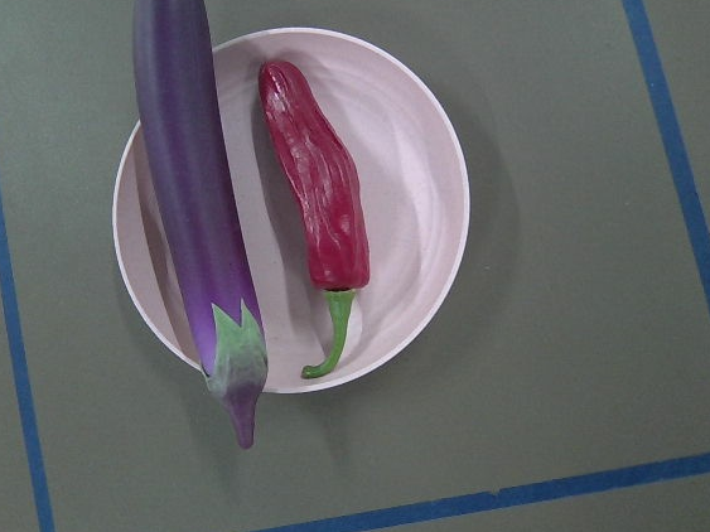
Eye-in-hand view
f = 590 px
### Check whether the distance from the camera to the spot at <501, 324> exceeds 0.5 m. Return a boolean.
false

